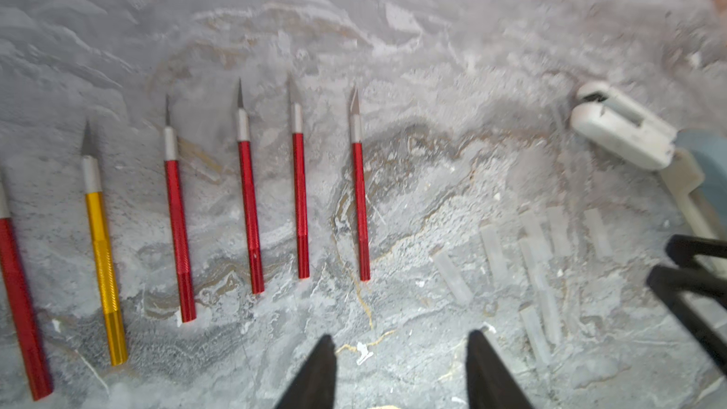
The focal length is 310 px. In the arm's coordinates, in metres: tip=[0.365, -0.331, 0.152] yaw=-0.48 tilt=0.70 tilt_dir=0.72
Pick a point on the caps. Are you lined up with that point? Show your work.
Caps: at (493, 249)
Going straight down, the gripper lands at: (345, 278)
Error right in the picture ≈ 0.118 m
Error up in the picture ≈ 0.016 m
Picture right, in the arm's axes = (cos(yaw), sin(yaw)) = (cos(-0.48), sin(-0.48)) = (0.887, -0.462)
Picture up, in the arm's axes = (-sin(yaw), cos(yaw)) = (0.462, 0.887)
Move = error right · picture right + error up · picture up = 0.118 · (0.887, -0.462) + 0.016 · (0.462, 0.887) = (0.112, -0.040) m
Target = tip + move = (0.365, -0.331) + (0.112, -0.040) = (0.477, -0.371) m
Distance to move = √(0.112² + (-0.040)²) = 0.119 m
Lined up (within 0.02 m)? 0.119 ≥ 0.02, so no
